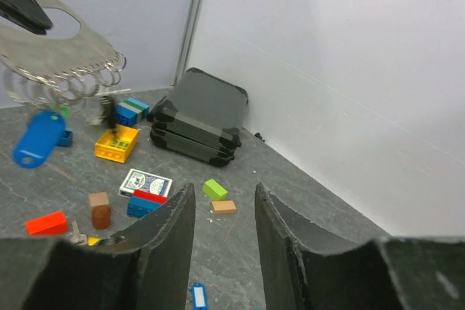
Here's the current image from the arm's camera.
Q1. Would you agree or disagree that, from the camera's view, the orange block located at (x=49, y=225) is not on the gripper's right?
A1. Agree

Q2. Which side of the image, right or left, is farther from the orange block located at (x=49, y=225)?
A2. Right

